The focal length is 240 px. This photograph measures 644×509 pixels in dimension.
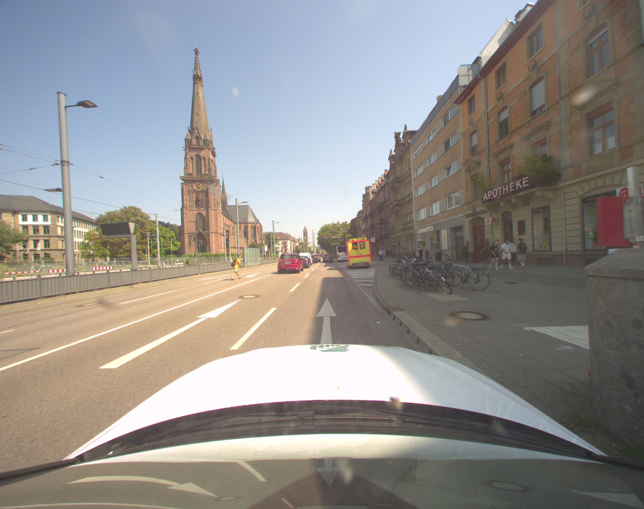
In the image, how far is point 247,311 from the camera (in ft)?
21.4

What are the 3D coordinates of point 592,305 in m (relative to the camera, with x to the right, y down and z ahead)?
(2.02, 0.39, 1.83)

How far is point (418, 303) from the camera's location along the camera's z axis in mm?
6464

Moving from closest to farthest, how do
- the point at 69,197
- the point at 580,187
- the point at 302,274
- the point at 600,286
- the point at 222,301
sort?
1. the point at 600,286
2. the point at 222,301
3. the point at 69,197
4. the point at 580,187
5. the point at 302,274

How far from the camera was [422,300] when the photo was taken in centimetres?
682

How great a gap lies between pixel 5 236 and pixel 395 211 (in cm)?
9292

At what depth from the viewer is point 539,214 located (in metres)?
15.1

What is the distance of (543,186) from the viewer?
1360 cm

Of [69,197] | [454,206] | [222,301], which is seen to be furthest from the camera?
[454,206]

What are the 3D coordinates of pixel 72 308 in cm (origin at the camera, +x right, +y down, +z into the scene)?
(-905, 194, 858)

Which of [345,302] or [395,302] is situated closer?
[395,302]

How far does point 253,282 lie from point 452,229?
71.7 feet

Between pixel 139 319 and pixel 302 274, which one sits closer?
pixel 139 319

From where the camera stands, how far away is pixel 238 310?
6.61m

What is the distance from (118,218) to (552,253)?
94756 millimetres

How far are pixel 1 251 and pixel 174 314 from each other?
9009 cm

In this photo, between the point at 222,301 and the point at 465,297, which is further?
the point at 222,301

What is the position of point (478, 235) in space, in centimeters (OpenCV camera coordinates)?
(1378, -157, 2188)

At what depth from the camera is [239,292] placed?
32.0ft

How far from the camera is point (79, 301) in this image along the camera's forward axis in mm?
10213

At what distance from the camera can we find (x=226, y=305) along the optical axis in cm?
730

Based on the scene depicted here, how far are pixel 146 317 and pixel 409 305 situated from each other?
6802 millimetres

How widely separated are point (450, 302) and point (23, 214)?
407ft
